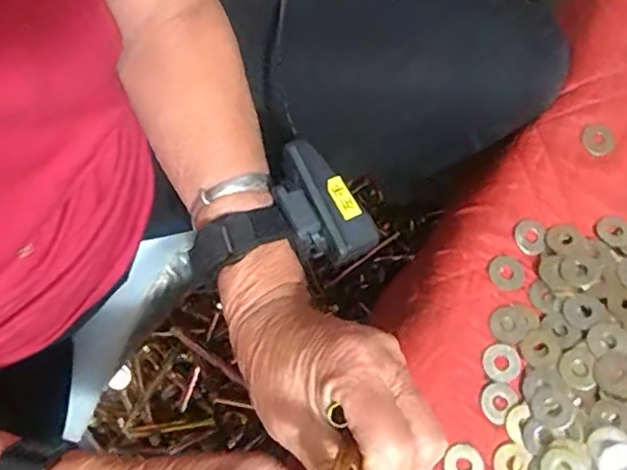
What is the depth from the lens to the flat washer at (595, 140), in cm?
40.5
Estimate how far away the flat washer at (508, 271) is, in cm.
37.5
